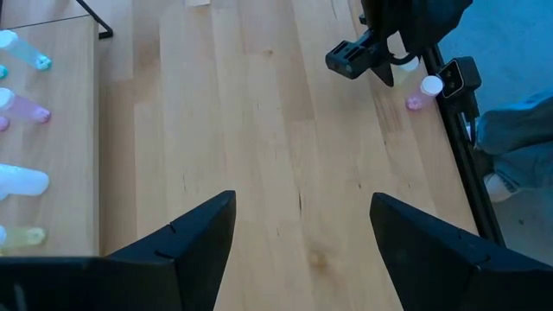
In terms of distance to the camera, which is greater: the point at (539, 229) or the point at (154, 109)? The point at (539, 229)
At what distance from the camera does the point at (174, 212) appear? 16.0 in
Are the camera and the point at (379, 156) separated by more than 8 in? Yes
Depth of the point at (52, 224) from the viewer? 14.4 in
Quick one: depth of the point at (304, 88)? 17.5 in
